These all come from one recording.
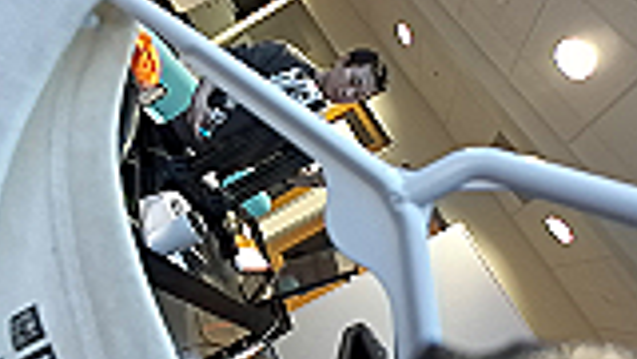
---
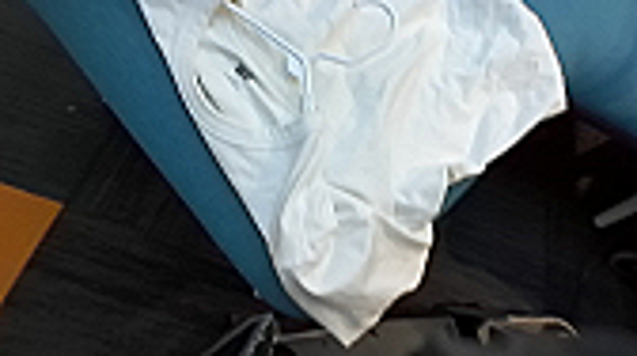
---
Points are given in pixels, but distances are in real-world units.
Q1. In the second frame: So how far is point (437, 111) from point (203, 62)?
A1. About 0.29 metres apart.

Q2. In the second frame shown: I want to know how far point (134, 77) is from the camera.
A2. Estimated at 0.37 metres.

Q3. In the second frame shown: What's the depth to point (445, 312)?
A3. It's 0.70 metres away.

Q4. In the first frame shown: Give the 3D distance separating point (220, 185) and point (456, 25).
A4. It comes to 2.53 metres.

